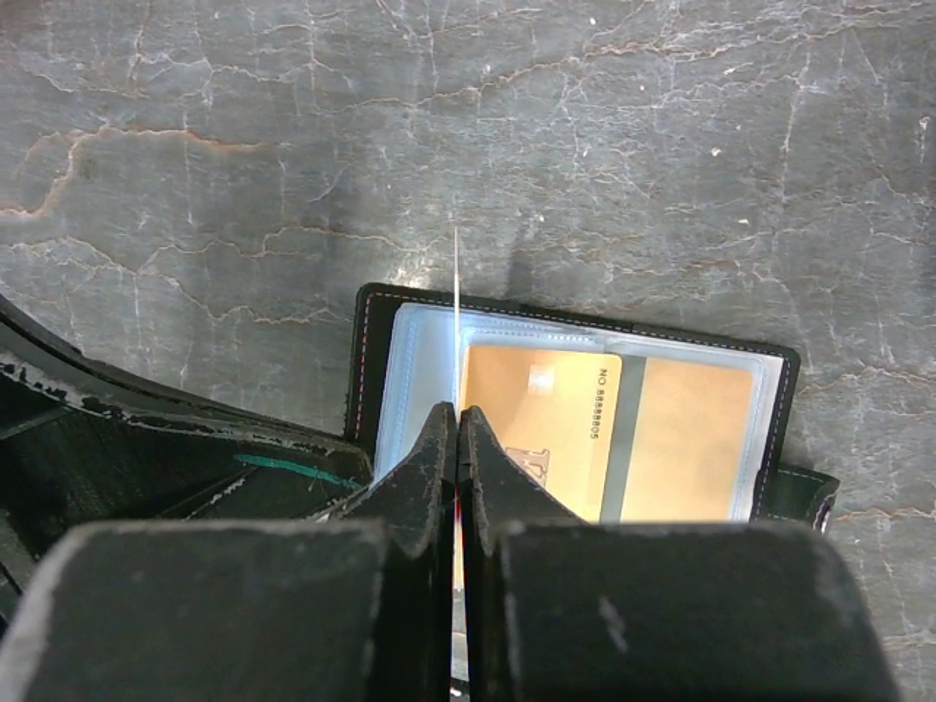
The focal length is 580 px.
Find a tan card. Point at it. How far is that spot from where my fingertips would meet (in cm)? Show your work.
Where the fingertips would meet: at (457, 420), depth ≈ 14.9 cm
Tan card: at (691, 430), depth ≈ 20.3 cm
Ahead = object depth − fingertip depth = 20.3 − 14.9 = 5.4 cm
Right of the fingertips ≈ 8.2 cm
Down from the fingertips ≈ 1.0 cm
Distance = √(ahead² + right² + down²) = √(5.4² + 8.2² + 1.0²) = 9.9 cm
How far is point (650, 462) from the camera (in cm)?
20.5
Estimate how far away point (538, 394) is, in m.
0.199
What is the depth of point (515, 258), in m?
0.211
